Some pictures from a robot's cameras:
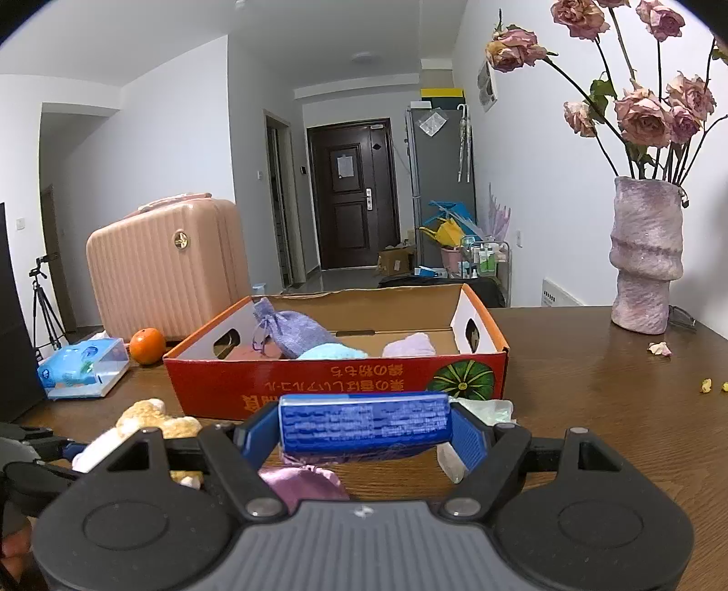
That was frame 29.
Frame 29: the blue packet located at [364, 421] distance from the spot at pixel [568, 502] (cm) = 8.1
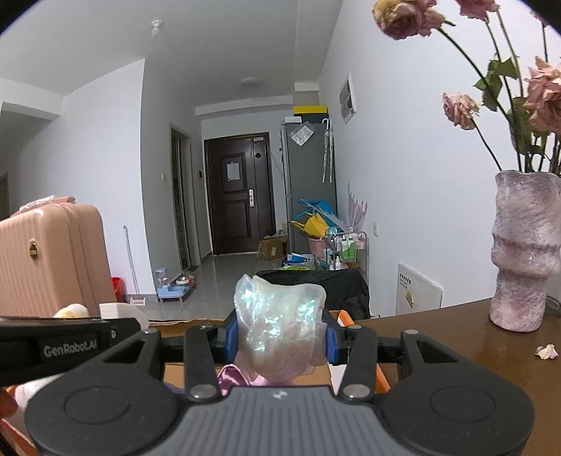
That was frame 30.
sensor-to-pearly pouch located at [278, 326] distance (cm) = 11.2
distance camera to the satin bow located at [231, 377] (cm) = 16.4
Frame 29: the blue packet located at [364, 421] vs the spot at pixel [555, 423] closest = blue packet located at [364, 421]
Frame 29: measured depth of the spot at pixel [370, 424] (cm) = 12.1
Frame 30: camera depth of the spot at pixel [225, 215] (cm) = 457.9
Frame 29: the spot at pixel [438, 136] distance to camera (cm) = 255.0
